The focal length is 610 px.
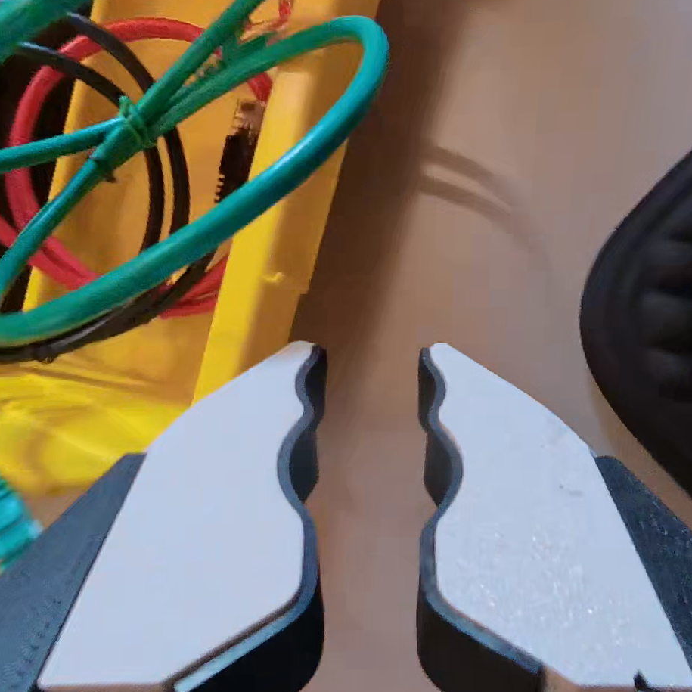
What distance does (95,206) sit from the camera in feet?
0.931

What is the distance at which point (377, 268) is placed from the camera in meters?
0.230

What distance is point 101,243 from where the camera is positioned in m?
0.281

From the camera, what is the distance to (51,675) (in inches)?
2.45

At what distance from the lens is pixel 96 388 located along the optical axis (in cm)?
23.5

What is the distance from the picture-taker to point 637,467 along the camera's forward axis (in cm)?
18.7

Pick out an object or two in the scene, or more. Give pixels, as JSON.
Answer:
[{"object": "red cord", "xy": [150, 29]}, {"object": "green ethernet cord", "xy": [126, 135]}]

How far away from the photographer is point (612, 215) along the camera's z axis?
7.80 inches

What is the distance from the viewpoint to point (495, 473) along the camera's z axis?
8.9cm
